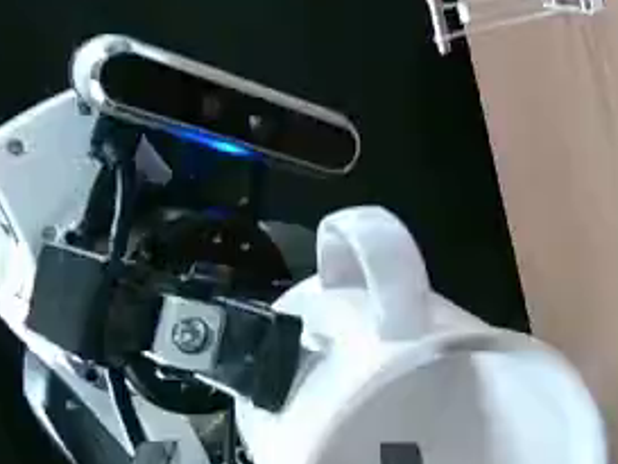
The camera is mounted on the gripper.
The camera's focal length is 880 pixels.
Which is the far one, the spot at (232, 361) or the spot at (546, 107)?

the spot at (546, 107)

Which is the far one, the spot at (474, 324) or the spot at (91, 121)?

the spot at (91, 121)

Which is the far one, the spot at (374, 21) or the spot at (306, 284)?

the spot at (374, 21)

Which is the far one, the white cup located at (453, 451) or the spot at (132, 356)?

the spot at (132, 356)

how far between the spot at (474, 324) and the white cup located at (453, 451)

around 3.0 centimeters

Using depth, how far is the spot at (546, 107) from the spot at (306, 284)?

around 107.8 centimeters

Next, the distance between the spot at (232, 361) and the spot at (132, 356).

around 4.4 centimeters

What is the direct line distance between the spot at (91, 121) and the spot at (374, 21)?

around 135.7 centimeters

